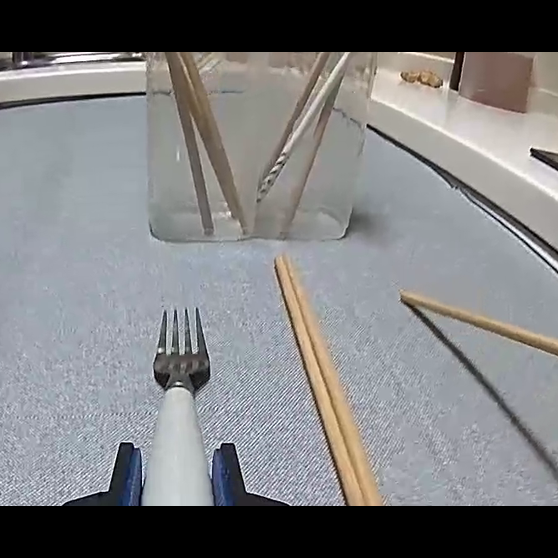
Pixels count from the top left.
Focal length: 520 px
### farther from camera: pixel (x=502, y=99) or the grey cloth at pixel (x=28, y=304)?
pixel (x=502, y=99)

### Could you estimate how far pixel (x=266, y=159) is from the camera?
roughly 0.332m

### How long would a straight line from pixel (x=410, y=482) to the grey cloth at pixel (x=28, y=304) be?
roughly 0.212m

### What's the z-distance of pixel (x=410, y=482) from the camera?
roughly 0.188m

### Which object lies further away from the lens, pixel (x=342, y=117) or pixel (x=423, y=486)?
pixel (x=342, y=117)

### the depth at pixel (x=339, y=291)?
roughly 0.306m

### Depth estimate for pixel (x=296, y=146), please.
roughly 0.333m

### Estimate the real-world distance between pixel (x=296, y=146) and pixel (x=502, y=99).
roughly 0.701m

